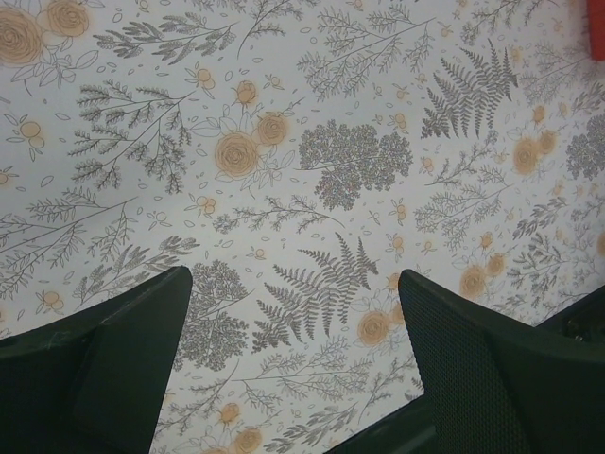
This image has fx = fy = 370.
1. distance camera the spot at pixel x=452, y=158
The estimated depth of the spot at pixel x=452, y=158 from the camera is 42.1 cm.
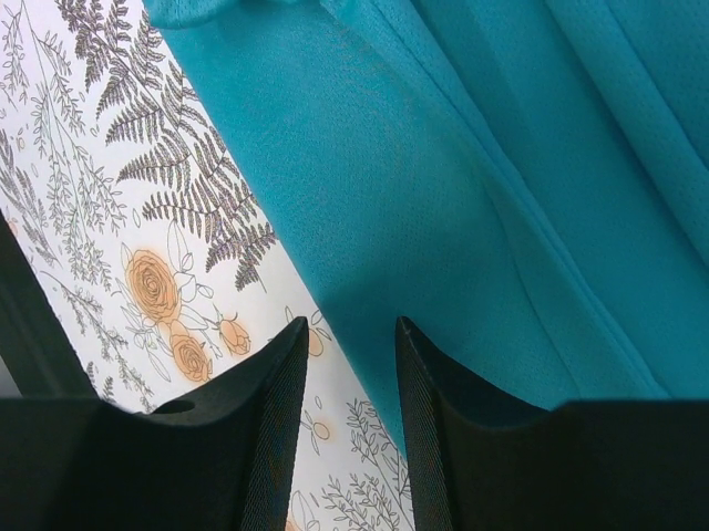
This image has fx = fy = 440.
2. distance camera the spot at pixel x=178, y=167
The estimated depth of the spot at pixel x=178, y=167 from the camera is 18.7 cm.
